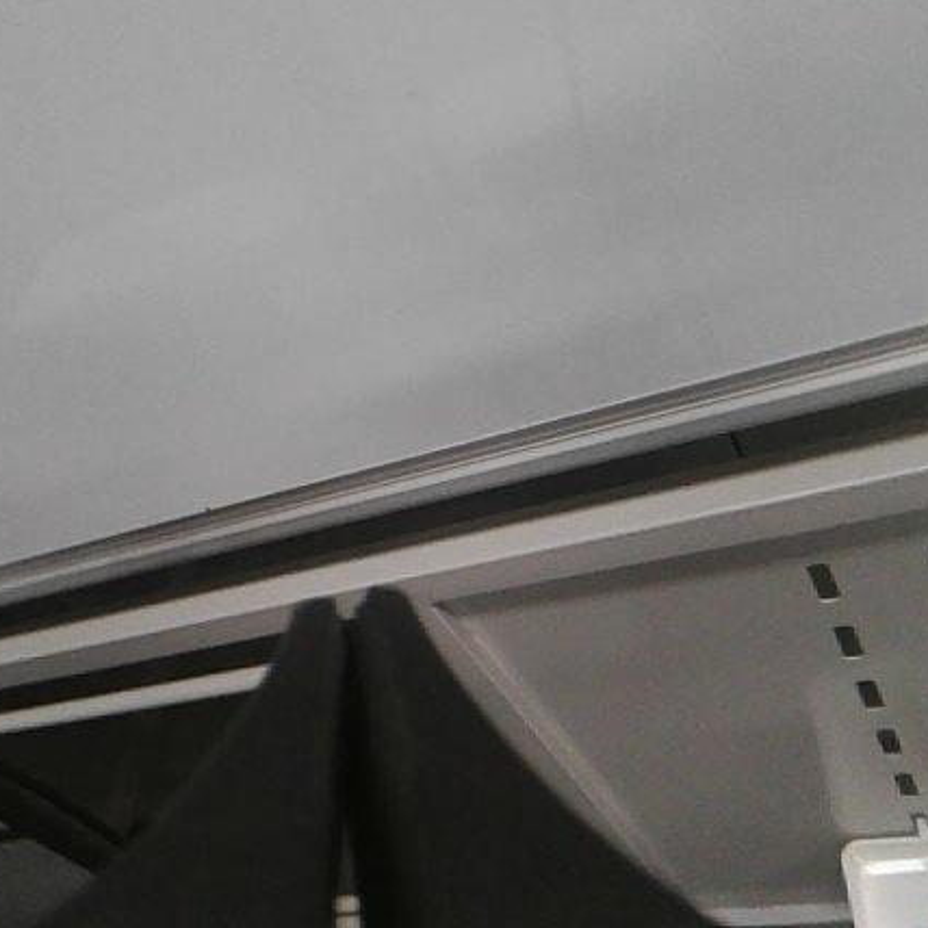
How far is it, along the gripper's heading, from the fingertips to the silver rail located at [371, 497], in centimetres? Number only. 21.6
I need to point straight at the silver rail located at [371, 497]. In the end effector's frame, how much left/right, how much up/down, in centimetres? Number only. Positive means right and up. [0.7, -8.7]
